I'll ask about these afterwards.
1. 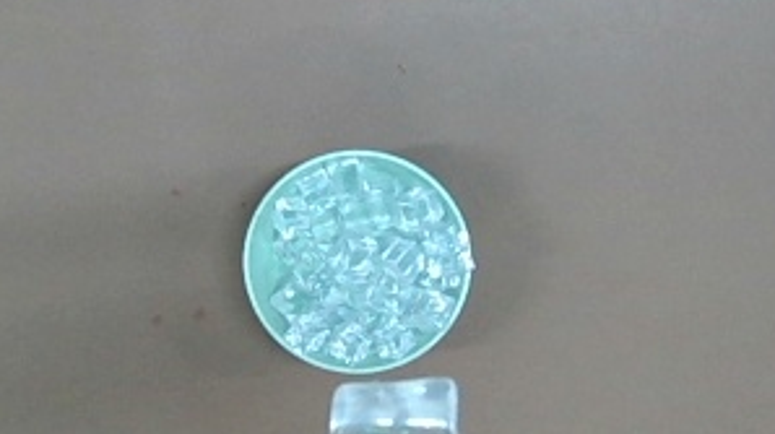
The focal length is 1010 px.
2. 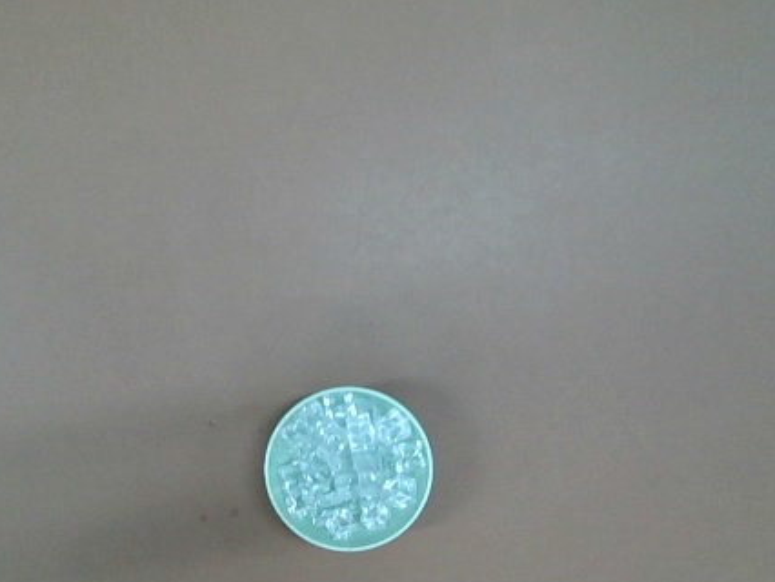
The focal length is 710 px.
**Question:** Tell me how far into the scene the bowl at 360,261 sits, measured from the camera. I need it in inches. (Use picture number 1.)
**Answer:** 24.0 inches

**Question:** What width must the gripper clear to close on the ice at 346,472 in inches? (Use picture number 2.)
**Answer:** 4.3 inches

